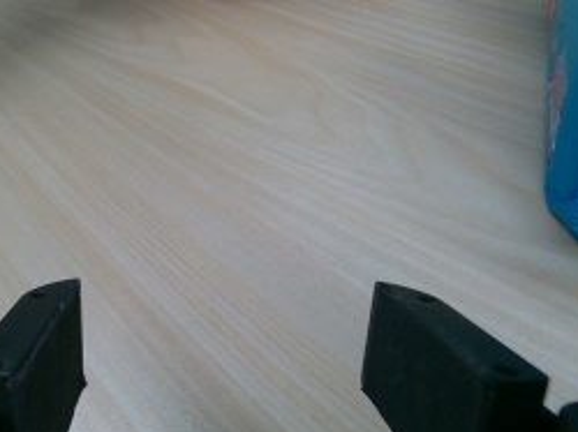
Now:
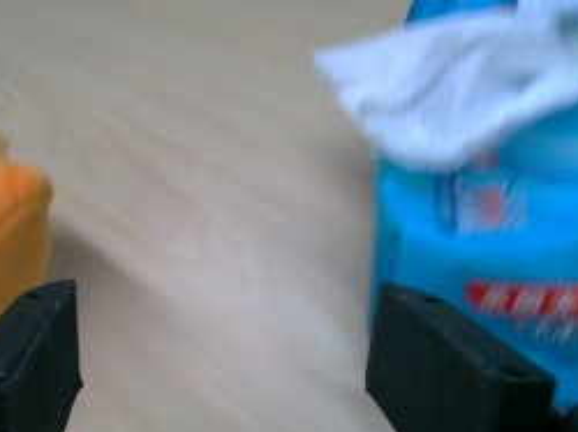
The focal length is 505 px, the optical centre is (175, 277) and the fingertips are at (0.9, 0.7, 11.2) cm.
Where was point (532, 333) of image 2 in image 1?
out of view
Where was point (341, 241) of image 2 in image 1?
[503, 98]
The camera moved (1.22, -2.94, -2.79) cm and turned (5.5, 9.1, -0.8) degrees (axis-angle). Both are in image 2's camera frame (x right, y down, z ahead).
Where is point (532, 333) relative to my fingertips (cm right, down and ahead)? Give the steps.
In image 1: out of view, so can't triangulate
Depth ~ 14.4 cm
Right of the camera = (x - centre x) * depth / focal length = (532 - 175) * 14.4 / 505 = 10.2 cm
Down from the camera = (y - centre y) * depth / focal length = (333 - 277) * 14.4 / 505 = 1.6 cm
Offset = (right, down, depth) - fingertips = (10.2, 1.6, 14.4) - (0.9, 0.7, 11.2) = (9.3, 0.9, 3.2) cm
Between the fingers? no
